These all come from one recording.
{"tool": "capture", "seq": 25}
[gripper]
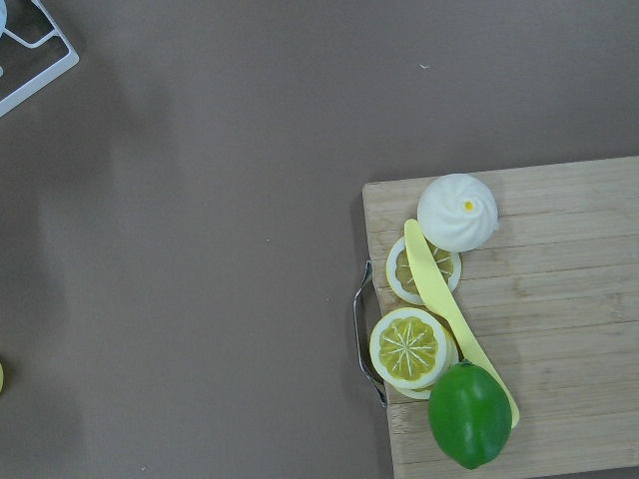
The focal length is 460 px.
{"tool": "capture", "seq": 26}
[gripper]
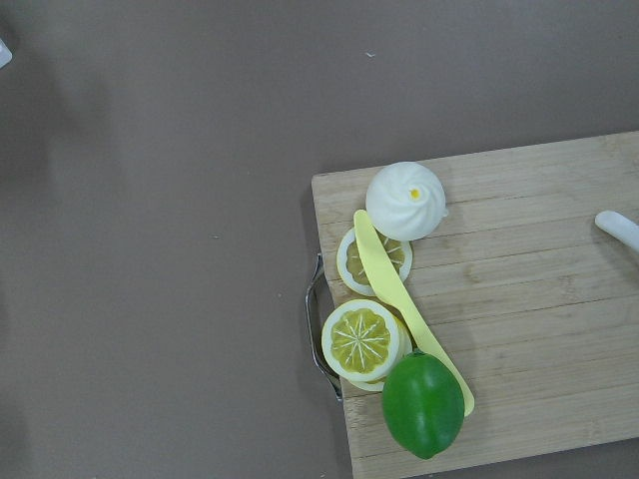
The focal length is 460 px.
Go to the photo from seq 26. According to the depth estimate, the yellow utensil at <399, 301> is 35.1 cm from the camera.
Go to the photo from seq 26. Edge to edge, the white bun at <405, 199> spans 5.8 cm.
